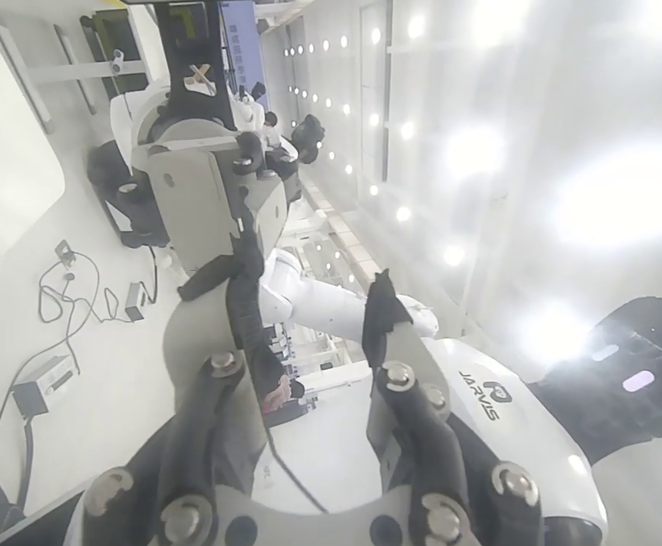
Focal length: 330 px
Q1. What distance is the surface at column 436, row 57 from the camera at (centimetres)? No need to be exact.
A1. 514 cm.

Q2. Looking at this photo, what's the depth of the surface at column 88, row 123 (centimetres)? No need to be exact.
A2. 224 cm.

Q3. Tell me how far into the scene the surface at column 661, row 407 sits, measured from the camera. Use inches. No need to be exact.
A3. 17 in.

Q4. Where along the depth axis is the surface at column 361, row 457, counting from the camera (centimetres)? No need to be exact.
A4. 40 cm.

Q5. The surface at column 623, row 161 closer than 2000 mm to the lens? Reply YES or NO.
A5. NO.

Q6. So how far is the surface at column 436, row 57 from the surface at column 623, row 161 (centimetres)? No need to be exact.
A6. 303 cm.

